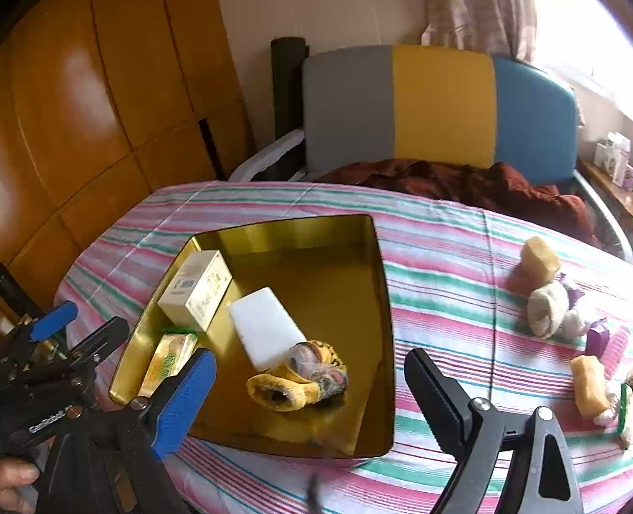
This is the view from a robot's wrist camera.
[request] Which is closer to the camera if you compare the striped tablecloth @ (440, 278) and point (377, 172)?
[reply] the striped tablecloth @ (440, 278)
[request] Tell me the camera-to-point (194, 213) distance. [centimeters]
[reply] 54.8 centimeters
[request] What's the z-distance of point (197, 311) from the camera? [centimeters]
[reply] 27.6 centimeters
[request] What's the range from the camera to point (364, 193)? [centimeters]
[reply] 47.9 centimeters
